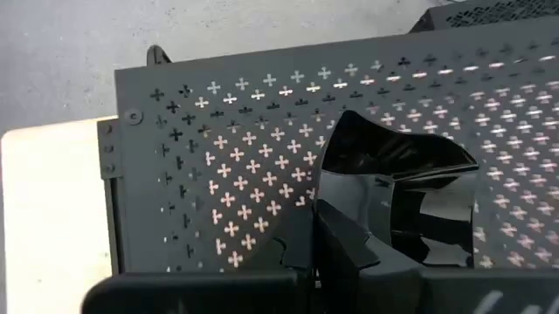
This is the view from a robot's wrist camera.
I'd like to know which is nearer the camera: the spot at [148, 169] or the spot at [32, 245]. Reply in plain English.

Looks like the spot at [148, 169].

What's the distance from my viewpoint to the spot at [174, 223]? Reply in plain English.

Looks like 0.151 meters.

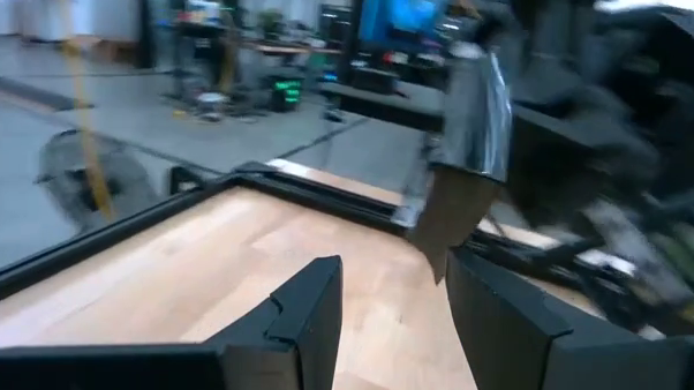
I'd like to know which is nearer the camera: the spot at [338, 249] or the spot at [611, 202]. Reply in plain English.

Looks like the spot at [611, 202].

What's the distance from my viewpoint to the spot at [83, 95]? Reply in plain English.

Looks like 4.089 meters.

